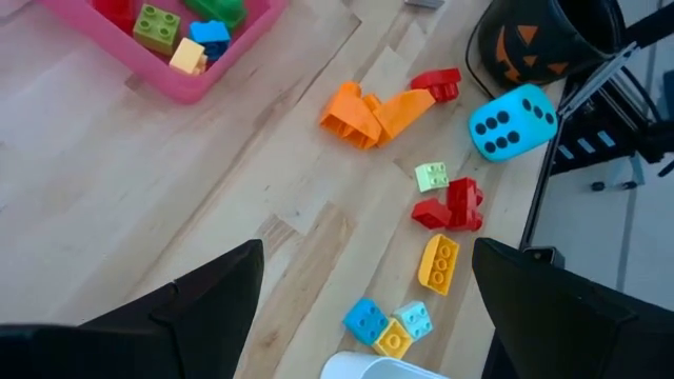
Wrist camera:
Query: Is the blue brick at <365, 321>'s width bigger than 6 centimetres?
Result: no
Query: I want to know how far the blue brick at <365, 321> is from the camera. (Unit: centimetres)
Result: 33.3 centimetres
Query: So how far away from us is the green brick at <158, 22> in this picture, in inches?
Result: 12.1 inches
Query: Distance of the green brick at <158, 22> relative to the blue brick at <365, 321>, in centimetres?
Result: 34.1 centimetres
